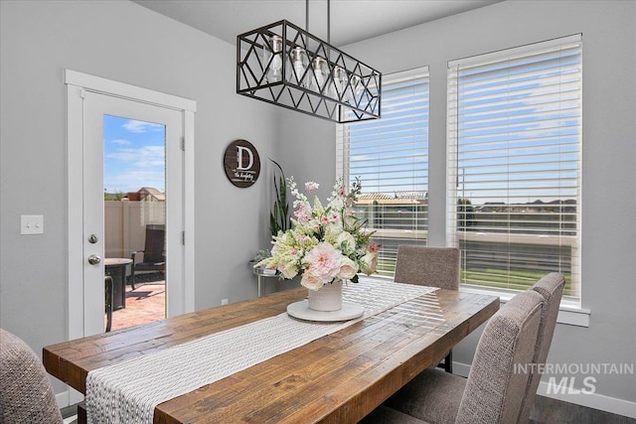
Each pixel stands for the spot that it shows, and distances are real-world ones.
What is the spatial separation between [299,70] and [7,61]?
1.84 metres

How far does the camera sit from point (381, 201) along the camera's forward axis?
356 cm

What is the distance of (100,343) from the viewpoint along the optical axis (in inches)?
56.7

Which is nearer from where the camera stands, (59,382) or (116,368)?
(116,368)

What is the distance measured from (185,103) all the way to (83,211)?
3.77 feet

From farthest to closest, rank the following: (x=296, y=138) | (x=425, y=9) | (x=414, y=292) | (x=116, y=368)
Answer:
(x=296, y=138)
(x=425, y=9)
(x=414, y=292)
(x=116, y=368)

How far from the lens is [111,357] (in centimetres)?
130

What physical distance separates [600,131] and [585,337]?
1.29m

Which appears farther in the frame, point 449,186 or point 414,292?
point 449,186

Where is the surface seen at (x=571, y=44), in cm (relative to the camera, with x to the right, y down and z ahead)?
(165, -109, 266)

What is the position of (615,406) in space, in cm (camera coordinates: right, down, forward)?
(181, 118, 249)

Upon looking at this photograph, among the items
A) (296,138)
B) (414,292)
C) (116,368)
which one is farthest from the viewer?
(296,138)

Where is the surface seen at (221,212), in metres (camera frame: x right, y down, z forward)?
(-0.86, 0.00, 3.62)

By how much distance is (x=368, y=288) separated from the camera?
245 cm

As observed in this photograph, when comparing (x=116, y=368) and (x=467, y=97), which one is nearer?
(x=116, y=368)

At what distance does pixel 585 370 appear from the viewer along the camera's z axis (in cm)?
261

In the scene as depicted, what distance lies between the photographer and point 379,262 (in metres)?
3.62

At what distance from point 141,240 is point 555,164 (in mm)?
2966

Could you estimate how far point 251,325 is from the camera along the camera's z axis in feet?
5.46

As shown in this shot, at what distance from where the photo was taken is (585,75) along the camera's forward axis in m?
2.59

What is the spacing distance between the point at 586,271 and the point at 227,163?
2836mm

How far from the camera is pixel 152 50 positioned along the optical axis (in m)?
3.07

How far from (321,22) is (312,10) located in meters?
0.23
